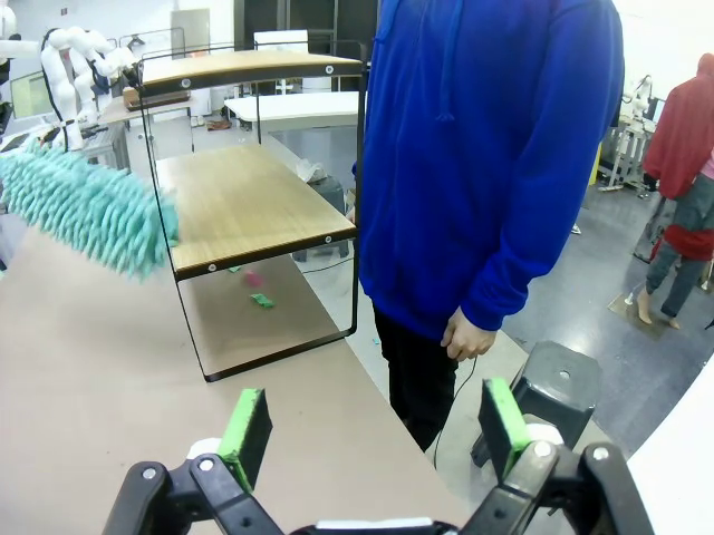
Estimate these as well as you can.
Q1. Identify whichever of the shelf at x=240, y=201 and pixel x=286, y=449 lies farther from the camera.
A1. shelf at x=240, y=201

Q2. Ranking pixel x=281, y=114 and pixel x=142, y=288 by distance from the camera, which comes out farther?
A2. pixel x=281, y=114

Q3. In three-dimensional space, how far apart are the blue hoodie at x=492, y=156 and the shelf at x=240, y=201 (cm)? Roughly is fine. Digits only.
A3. 32

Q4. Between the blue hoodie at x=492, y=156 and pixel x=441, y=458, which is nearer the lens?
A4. blue hoodie at x=492, y=156

